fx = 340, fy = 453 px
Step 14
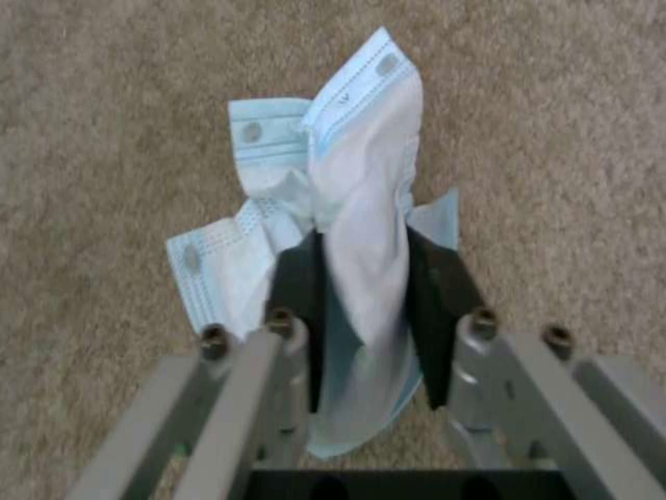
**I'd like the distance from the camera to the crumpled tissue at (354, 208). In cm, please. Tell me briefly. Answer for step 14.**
Close to 11.0cm.

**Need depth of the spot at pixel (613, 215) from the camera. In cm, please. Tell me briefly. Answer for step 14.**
Roughly 13.1cm from the viewpoint.

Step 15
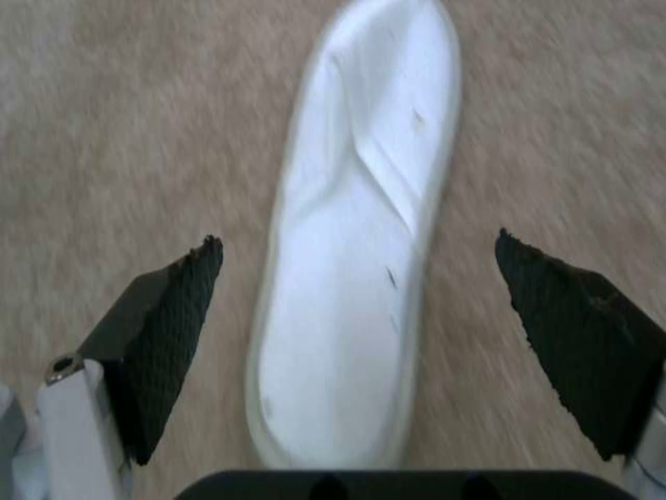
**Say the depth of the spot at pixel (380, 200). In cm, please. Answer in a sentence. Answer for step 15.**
It's roughly 19.7cm from the lens.

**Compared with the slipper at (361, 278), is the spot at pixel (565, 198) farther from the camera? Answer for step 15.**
Yes

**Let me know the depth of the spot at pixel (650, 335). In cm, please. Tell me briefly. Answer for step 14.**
Estimated at 12.2cm.

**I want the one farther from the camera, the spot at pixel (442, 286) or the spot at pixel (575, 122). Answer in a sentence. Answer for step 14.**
The spot at pixel (575, 122) is farther.

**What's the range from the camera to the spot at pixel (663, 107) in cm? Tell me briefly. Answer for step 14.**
Depth: 13.7cm.

